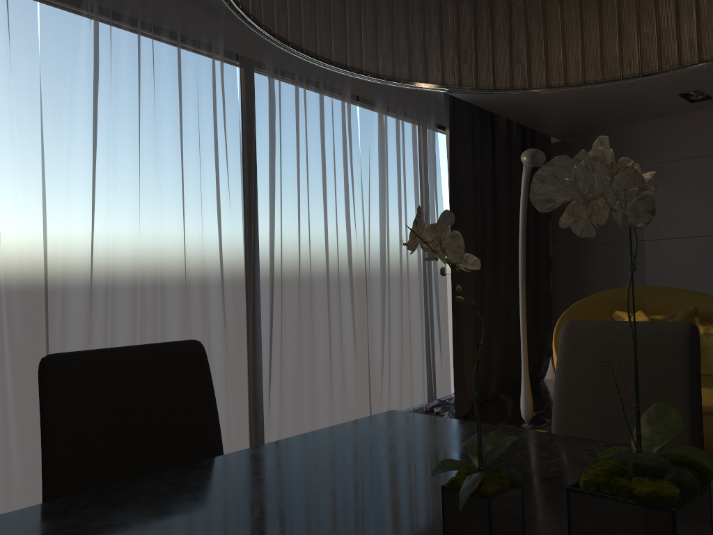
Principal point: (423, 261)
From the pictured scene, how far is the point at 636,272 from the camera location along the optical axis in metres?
5.73

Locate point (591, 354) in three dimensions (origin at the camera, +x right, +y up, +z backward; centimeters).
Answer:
(45, -25, -163)

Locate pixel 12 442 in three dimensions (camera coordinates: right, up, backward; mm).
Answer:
(-1722, -759, -2566)

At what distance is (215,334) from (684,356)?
8.69 feet

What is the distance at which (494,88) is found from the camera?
1.06 meters

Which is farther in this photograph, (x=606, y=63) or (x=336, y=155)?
(x=336, y=155)

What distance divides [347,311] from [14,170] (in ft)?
7.27

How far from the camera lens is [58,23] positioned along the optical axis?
281cm

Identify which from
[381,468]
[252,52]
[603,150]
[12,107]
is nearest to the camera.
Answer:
[603,150]

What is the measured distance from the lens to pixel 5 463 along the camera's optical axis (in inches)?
99.5

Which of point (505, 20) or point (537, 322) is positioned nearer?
point (505, 20)

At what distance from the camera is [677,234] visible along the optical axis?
548cm

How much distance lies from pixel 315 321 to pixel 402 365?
103 cm

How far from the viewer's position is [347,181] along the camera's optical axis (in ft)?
14.2

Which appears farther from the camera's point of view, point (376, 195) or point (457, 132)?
point (457, 132)

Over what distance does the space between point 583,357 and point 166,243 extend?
2.42 m

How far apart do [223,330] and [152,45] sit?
1551mm

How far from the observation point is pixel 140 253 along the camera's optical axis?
3.11 meters

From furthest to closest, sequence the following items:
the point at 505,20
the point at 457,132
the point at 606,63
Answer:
the point at 457,132, the point at 606,63, the point at 505,20

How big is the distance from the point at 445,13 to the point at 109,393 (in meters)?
1.08

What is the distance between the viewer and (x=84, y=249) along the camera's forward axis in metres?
2.82

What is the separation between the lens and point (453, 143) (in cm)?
501

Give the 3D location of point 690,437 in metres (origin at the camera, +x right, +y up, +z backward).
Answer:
(0.63, -0.42, -1.44)
